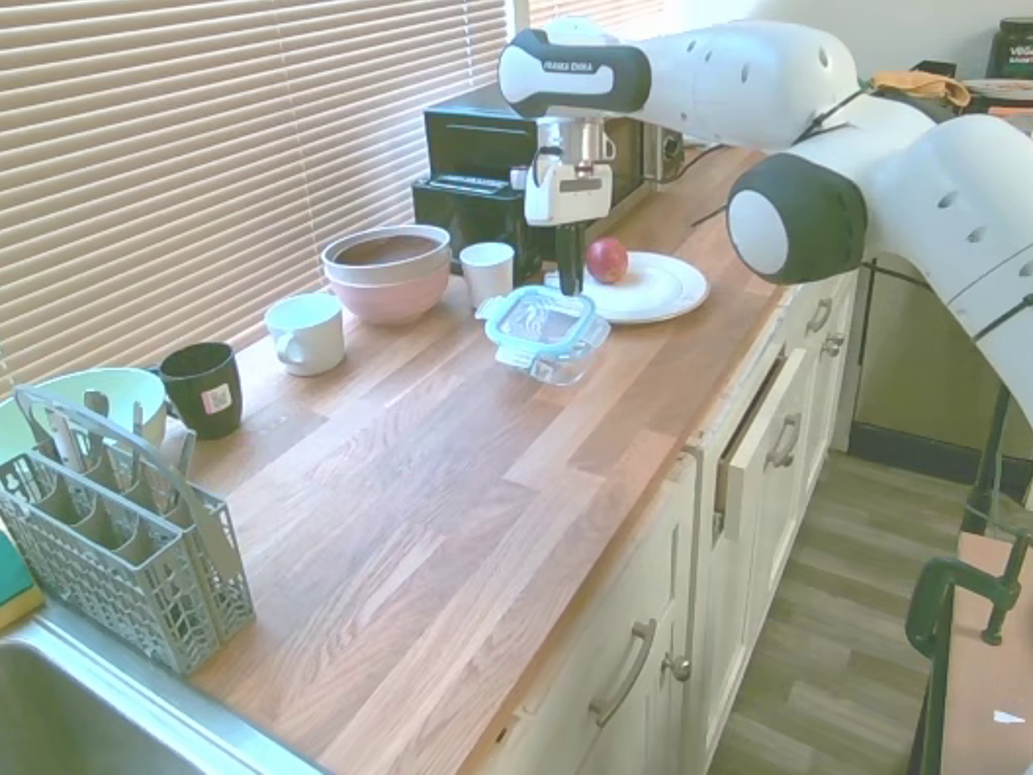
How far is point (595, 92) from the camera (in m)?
0.754
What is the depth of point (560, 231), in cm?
101.1
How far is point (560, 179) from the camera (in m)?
0.956
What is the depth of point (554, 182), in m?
0.943
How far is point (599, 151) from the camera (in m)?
0.988
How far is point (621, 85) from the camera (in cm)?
72.3
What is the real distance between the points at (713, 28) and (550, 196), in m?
0.305
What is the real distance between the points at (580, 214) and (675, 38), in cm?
33.4
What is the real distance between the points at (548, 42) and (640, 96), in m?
0.177
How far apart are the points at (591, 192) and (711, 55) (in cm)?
38.0
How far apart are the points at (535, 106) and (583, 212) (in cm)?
20.9
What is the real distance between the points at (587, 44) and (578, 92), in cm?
11.9
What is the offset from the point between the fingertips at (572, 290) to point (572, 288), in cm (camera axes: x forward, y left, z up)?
-1.0, 0.1, 0.2
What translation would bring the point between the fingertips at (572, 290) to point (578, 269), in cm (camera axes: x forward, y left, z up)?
-1.4, -0.7, 2.9
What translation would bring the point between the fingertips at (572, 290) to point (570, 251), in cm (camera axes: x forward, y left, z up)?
-2.9, 0.4, 5.1
